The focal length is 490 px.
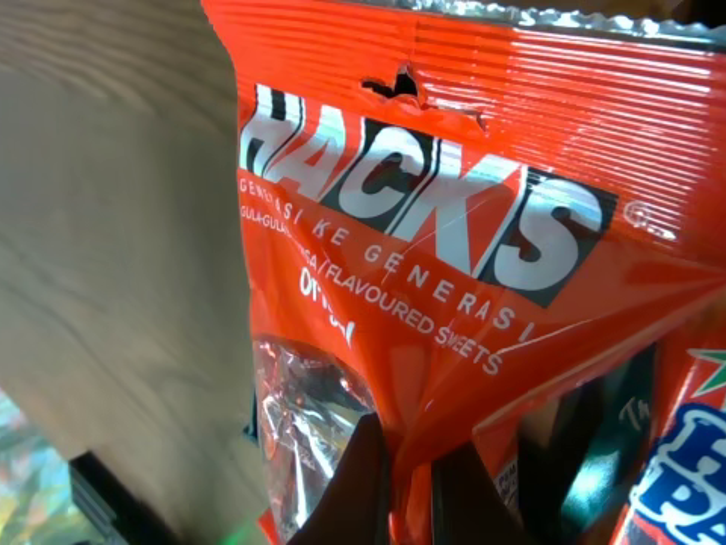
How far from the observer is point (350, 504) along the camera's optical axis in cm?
6.4

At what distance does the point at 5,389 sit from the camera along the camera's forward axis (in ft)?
2.44

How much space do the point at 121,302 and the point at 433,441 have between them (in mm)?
406

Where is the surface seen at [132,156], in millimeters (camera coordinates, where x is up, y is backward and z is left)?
(82, -362, 163)

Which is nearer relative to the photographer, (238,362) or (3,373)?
(238,362)

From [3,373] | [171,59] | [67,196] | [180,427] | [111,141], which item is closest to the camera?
[171,59]

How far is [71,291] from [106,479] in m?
0.21

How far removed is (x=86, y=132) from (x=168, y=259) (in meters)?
0.13

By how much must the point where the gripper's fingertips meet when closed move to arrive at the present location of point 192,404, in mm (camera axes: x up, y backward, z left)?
(-68, -295, 138)

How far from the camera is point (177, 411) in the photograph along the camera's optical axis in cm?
40.9

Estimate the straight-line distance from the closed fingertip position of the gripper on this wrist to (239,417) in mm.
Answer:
279

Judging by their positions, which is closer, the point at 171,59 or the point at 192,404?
the point at 171,59

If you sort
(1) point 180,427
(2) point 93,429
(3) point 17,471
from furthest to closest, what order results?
(3) point 17,471 > (2) point 93,429 > (1) point 180,427

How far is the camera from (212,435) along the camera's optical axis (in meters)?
0.38

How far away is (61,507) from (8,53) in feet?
4.54

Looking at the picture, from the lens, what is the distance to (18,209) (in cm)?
53.5

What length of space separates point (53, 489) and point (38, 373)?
97.9cm

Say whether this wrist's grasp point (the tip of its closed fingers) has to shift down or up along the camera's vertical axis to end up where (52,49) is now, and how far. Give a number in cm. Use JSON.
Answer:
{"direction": "up", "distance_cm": 21.0}

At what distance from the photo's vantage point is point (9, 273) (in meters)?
0.60

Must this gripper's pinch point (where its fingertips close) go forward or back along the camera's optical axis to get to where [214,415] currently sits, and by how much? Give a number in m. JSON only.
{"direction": "forward", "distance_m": 0.278}

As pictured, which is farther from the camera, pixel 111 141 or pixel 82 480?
pixel 82 480

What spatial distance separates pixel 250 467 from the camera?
0.35m

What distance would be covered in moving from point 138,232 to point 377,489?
364mm

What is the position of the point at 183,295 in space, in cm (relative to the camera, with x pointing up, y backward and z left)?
(-1.7, -36.0, 12.6)

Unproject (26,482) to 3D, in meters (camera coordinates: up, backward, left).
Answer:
(-0.528, -1.301, 0.844)

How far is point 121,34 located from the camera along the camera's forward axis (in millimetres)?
335

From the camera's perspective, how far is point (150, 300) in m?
0.40
